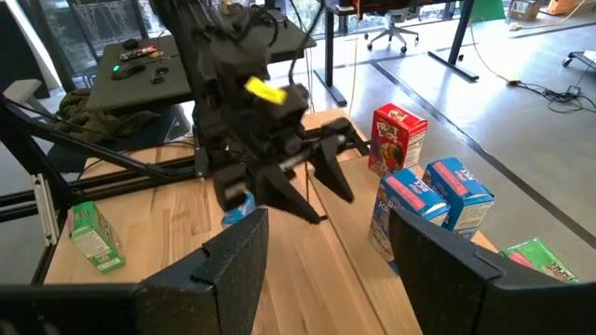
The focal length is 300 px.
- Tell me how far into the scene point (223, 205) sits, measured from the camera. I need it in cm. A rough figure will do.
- 32 cm.
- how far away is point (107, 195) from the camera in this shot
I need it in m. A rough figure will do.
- 0.73 m.
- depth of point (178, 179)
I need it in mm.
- 759 mm.
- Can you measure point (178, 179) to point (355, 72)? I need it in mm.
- 2793 mm.
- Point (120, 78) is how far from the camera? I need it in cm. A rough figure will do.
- 108 cm.
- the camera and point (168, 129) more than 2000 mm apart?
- No.
